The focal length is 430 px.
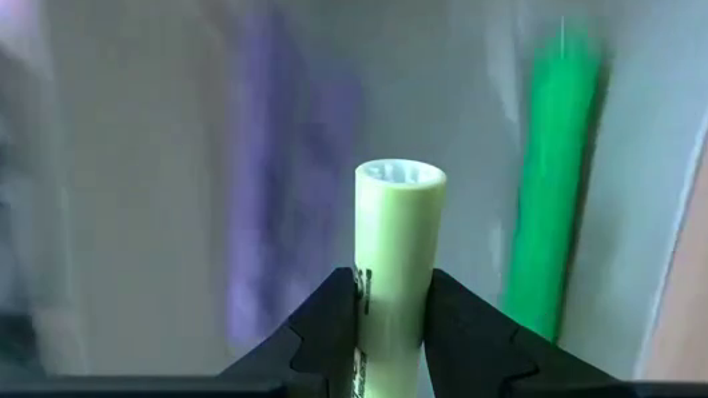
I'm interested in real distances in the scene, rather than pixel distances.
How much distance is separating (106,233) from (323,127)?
0.100 m

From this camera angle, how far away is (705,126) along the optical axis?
13.8 cm

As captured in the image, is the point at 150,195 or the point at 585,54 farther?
the point at 150,195

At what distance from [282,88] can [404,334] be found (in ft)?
0.299

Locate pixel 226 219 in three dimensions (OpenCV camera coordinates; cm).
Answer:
(-4.6, 0.8, 15.6)

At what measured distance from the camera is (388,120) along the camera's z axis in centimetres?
14.8

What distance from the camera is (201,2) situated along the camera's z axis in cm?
14.4

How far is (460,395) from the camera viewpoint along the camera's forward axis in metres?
0.073

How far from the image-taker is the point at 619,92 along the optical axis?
14.0 centimetres

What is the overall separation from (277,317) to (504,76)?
0.374 feet

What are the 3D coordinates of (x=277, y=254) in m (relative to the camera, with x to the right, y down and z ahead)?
(-0.027, 0.020, 0.153)

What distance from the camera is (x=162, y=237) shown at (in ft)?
0.546

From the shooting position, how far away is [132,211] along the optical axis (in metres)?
0.167

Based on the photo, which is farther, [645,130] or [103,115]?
[103,115]

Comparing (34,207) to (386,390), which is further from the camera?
(34,207)

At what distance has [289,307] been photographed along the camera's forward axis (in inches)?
6.18

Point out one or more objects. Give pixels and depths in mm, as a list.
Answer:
- green marker [553,194]: 138 mm
- purple marker [275,188]: 148 mm
- pale yellow-green marker [396,259]: 80 mm

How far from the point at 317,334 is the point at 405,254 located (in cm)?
2.2
